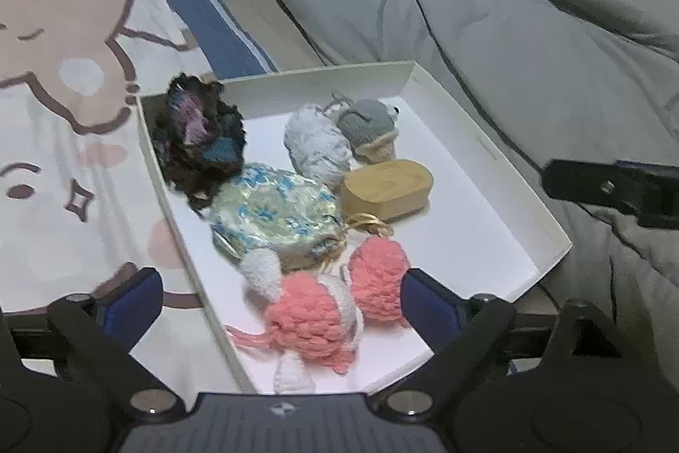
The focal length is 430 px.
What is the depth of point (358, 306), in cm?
27.4
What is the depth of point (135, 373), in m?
0.068
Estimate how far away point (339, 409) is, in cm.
5.9
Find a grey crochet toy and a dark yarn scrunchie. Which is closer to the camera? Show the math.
Grey crochet toy: at (368, 123), depth ≈ 38.4 cm
Dark yarn scrunchie: at (200, 139), depth ≈ 31.9 cm
Comparison: 31.9 < 38.4
Closer to the camera: dark yarn scrunchie
